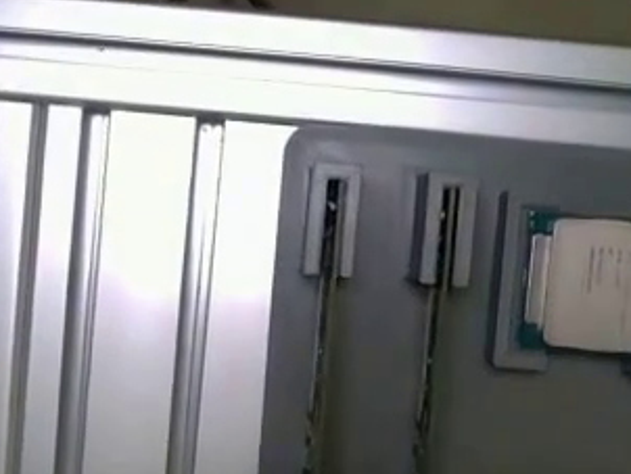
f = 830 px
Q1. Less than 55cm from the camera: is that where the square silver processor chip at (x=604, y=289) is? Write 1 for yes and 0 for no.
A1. 1

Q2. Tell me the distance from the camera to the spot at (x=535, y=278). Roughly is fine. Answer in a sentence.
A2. The picture puts the spot at (x=535, y=278) at a depth of 27cm.

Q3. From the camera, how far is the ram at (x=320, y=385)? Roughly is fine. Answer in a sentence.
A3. The distance from the camera to the ram at (x=320, y=385) comes out to 27cm.

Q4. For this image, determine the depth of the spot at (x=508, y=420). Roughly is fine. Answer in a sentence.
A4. Relative to the camera, the spot at (x=508, y=420) sits at a depth of 28cm.

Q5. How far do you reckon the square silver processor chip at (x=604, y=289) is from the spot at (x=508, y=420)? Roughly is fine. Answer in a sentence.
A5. The actual distance between the square silver processor chip at (x=604, y=289) and the spot at (x=508, y=420) is close to 5cm.

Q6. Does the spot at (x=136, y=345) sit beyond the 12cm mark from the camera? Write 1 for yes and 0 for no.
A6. 1

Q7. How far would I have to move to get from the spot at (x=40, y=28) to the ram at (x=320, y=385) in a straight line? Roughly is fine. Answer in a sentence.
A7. The ram at (x=320, y=385) lies at a distance from the spot at (x=40, y=28) of about 15cm.

